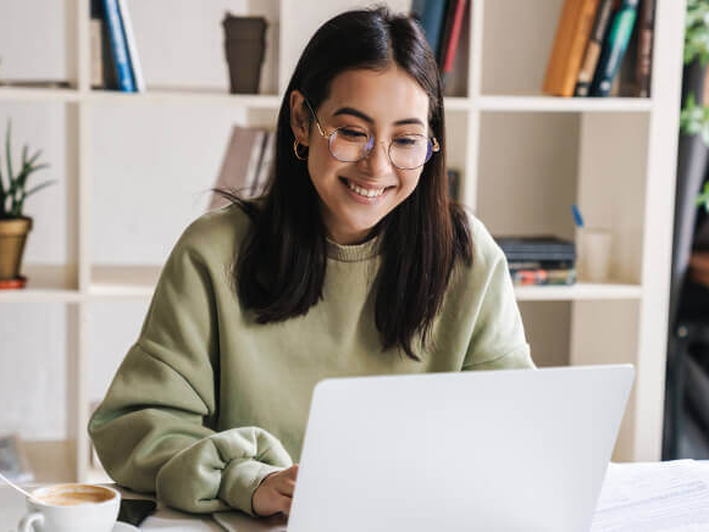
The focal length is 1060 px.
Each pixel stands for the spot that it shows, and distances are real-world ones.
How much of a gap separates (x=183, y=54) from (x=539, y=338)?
1.13 meters

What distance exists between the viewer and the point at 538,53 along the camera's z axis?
2571 millimetres

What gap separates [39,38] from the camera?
2.51 metres

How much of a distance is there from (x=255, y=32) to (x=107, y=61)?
11.8 inches

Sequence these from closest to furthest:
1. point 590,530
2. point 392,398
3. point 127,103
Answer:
point 392,398 → point 590,530 → point 127,103

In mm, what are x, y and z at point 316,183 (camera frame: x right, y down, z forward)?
(-47, -103, 1334)

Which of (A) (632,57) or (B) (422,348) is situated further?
(A) (632,57)

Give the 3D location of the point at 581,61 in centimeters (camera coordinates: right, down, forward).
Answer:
(49, -44, 227)

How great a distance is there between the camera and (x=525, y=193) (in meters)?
2.64

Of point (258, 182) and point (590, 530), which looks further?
point (258, 182)

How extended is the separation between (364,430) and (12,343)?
1.91m

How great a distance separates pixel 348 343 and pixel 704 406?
1.72 meters

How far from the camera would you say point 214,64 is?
2550 millimetres

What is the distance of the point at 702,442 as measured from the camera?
9.35 ft

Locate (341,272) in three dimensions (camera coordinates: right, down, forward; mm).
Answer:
(-18, 9, 1402)

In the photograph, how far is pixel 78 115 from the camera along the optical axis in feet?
7.01

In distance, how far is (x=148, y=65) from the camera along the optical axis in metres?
2.53

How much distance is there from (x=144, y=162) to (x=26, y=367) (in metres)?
0.58

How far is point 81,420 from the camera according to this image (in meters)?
2.17

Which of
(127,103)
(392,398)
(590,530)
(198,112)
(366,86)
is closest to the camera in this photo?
(392,398)

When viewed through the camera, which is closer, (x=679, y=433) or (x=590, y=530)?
(x=590, y=530)

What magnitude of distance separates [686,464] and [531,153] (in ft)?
4.77

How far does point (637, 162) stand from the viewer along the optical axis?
232 centimetres
